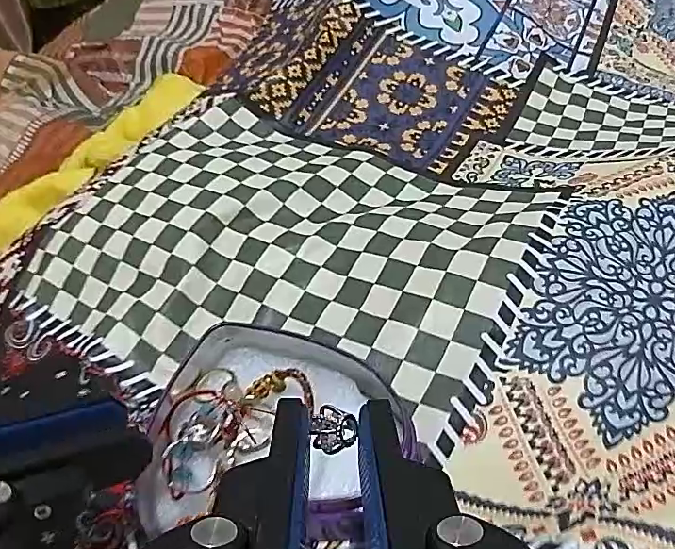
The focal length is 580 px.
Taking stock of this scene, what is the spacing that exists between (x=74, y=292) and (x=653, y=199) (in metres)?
0.31

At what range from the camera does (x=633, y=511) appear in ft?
0.52

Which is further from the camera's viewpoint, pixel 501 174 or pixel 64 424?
pixel 501 174

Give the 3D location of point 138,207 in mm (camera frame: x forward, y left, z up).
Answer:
(317, 113, 38)

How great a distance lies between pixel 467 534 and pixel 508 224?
218mm

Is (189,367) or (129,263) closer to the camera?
(189,367)

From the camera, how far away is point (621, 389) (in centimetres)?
20.6

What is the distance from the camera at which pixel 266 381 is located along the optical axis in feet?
0.73

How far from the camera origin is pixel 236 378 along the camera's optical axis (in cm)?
22.8

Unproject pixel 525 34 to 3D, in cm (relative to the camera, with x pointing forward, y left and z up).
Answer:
(41.1, -14.7, 18.7)

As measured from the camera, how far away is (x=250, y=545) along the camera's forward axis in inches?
3.08

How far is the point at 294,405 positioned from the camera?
11.7cm

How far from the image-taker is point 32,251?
33.0 centimetres

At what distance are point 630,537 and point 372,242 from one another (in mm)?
180

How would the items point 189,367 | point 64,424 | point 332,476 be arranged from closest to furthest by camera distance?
point 64,424, point 332,476, point 189,367

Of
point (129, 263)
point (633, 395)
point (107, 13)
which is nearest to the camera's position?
point (633, 395)

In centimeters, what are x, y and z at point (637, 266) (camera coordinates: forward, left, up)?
(24.2, -13.7, 0.4)

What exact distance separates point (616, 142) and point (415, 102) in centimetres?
14.1

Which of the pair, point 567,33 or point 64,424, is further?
point 567,33

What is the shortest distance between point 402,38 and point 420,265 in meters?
0.23

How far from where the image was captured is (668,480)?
0.544 ft

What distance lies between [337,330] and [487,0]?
318 millimetres

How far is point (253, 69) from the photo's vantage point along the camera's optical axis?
44.9 centimetres
